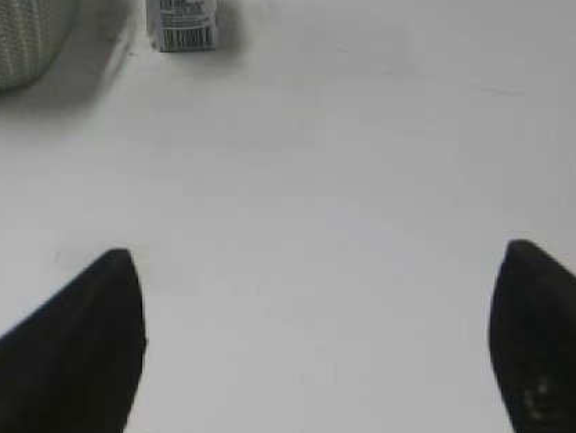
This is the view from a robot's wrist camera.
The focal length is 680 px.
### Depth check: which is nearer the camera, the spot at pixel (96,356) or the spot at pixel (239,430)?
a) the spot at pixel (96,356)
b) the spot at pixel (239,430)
a)

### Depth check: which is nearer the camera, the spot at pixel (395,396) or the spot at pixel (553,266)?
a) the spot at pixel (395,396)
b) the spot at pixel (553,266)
b)

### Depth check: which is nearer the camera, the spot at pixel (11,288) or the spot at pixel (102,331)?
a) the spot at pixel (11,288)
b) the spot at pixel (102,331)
b)

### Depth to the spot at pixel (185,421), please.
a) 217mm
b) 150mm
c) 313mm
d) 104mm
c)

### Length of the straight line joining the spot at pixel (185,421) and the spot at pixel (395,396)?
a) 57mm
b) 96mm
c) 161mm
b)

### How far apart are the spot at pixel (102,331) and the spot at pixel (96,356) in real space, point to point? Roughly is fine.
4mm

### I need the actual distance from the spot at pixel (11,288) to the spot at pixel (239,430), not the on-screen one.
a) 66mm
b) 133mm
b)

